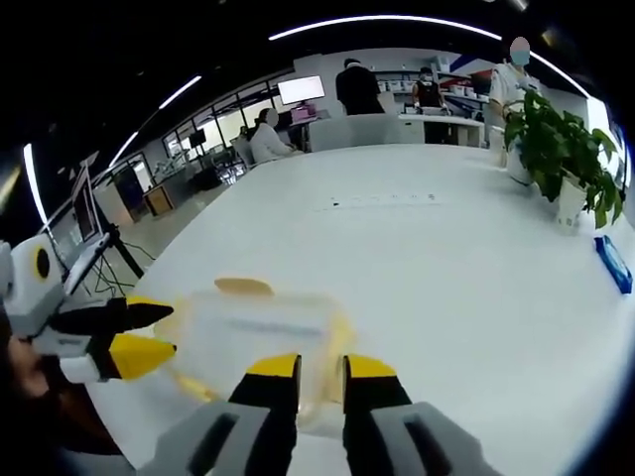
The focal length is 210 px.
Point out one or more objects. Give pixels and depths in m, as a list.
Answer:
- container (259, 332): 0.228 m

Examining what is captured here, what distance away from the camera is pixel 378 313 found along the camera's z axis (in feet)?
0.707

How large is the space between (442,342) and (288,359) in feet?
0.527

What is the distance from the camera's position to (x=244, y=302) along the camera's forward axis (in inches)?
10.66

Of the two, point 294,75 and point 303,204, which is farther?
point 294,75

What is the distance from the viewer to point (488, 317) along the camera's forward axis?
0.166 meters

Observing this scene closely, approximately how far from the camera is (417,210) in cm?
35.7

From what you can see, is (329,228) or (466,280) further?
(329,228)

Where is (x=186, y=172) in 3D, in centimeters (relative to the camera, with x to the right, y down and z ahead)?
(-276.5, -165.0, 344.4)

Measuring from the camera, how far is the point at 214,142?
409.3cm

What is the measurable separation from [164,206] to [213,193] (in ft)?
4.153

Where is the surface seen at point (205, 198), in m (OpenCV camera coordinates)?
(-1.907, -0.885, 3.050)

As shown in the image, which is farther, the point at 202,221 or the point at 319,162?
the point at 319,162

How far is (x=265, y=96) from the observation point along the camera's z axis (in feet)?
12.065

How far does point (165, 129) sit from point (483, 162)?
6.274 meters

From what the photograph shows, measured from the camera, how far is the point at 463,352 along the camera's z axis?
150mm

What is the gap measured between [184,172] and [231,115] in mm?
1799

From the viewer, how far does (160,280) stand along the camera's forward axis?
370 mm
